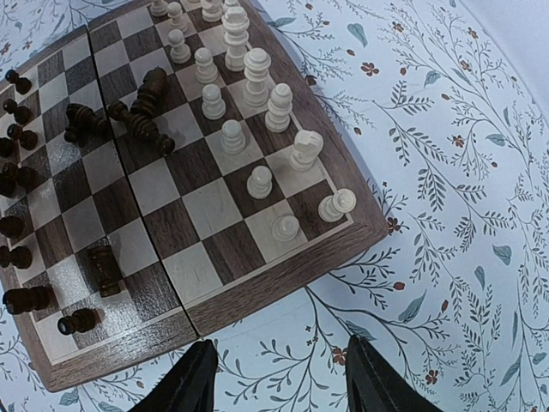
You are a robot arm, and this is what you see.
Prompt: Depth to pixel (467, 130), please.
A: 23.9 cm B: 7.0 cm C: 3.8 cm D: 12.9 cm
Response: A: 23.9 cm

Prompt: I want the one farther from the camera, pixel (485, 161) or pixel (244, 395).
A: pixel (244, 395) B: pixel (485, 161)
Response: B: pixel (485, 161)

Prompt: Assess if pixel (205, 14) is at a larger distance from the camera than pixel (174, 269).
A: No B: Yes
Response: B: Yes

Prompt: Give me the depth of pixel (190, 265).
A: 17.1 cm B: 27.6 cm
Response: A: 17.1 cm

